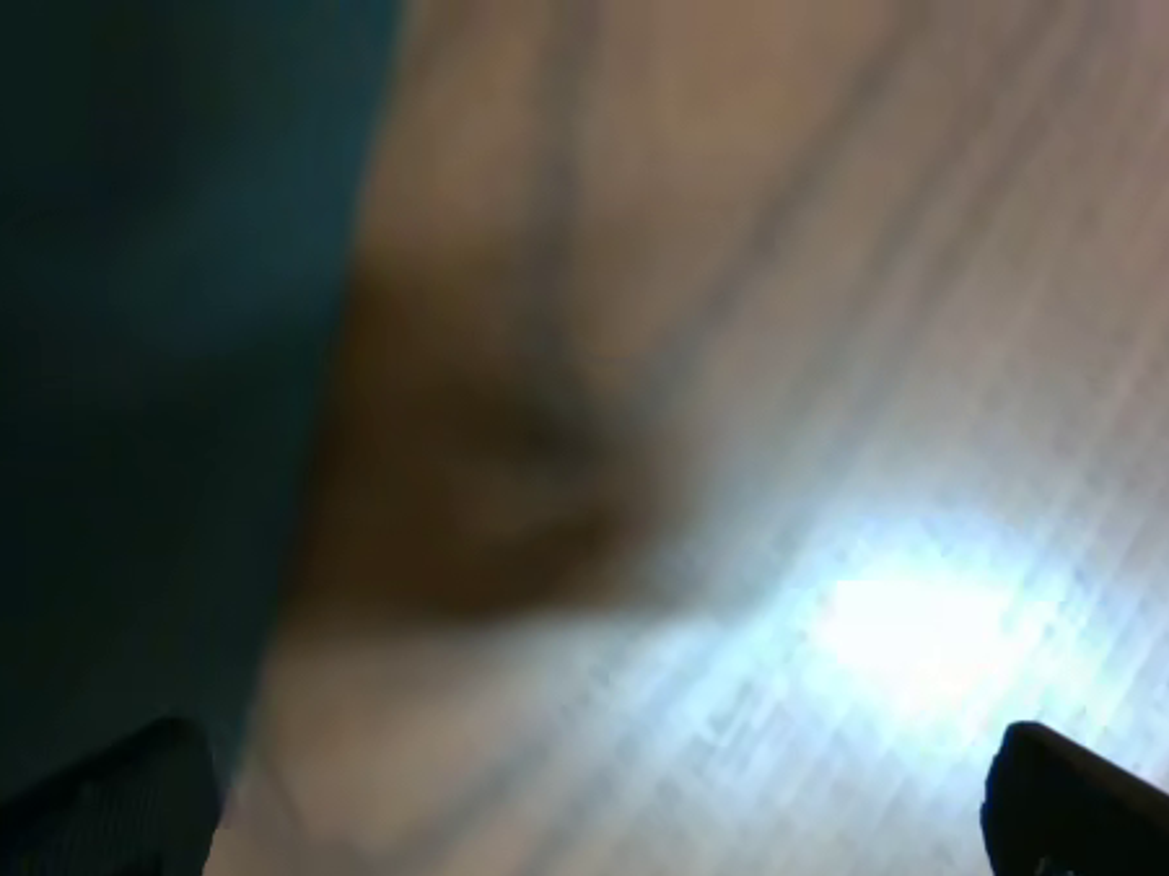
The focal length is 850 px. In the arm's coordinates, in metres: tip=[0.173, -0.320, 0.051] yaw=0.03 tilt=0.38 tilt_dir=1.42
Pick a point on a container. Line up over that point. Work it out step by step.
Container: pixel (19, 390)
Going straight down, the gripper lands at: (565, 622)
Error right in the picture ≈ -0.096 m
Error up in the picture ≈ 0.041 m
Picture right, in the arm's axes = (cos(yaw), sin(yaw)) = (cos(0.03), sin(0.03)) = (1.000, 0.030)
Picture up, in the arm's axes = (-sin(yaw), cos(yaw)) = (-0.030, 1.000)
Move = error right × picture right + error up × picture up = -0.096 × (1.000, 0.030) + 0.041 × (-0.030, 1.000) = (-0.097, 0.038) m
Target = tip + move = (0.173, -0.320) + (-0.097, 0.038) = (0.076, -0.282) m
Length of the move = √((-0.097)² + 0.038²) = 0.104 m
Already lined up (within 0.02 m)? 0.104 ≥ 0.02, so no
